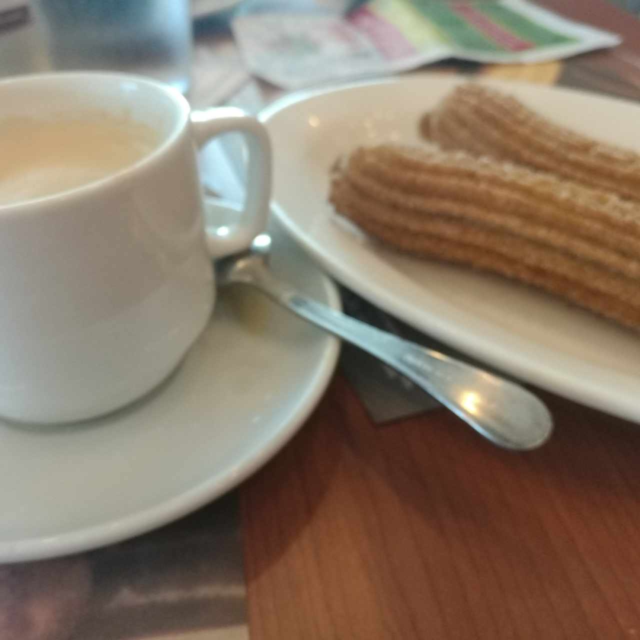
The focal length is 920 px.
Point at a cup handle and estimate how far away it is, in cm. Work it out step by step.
Location: (255, 176)
Endpoints: (233, 107), (246, 248)
Apparent span = sqrt((246 - 233)**2 + (248 - 107)**2) = 142 px
True span ~ 4.3 cm
Distance = focal length * true span / apparent span = 920 * 4.3 / 142 = 27.9 cm
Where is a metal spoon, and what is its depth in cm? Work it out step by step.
Location: (410, 359)
Endpoints: (223, 259), (548, 436)
Apparent span = sqrt((548 - 223)**2 + (436 - 259)**2) = 370 px
True span ~ 9.8 cm
Distance = focal length * true span / apparent span = 920 * 9.8 / 370 = 24.4 cm
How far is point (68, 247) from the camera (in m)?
0.216
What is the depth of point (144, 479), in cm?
23.3
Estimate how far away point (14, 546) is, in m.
0.210
